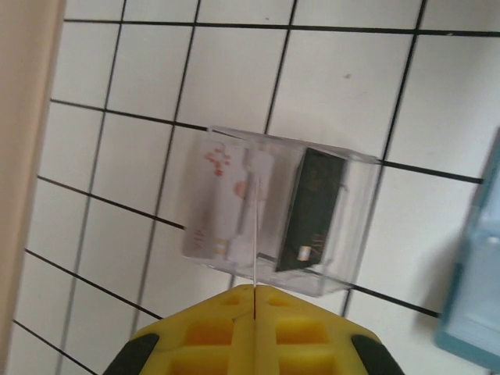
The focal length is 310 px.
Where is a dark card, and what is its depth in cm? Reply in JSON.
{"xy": [320, 171], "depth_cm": 21.9}
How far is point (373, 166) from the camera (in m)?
0.238
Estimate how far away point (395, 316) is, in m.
0.232
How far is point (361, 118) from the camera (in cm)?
24.3
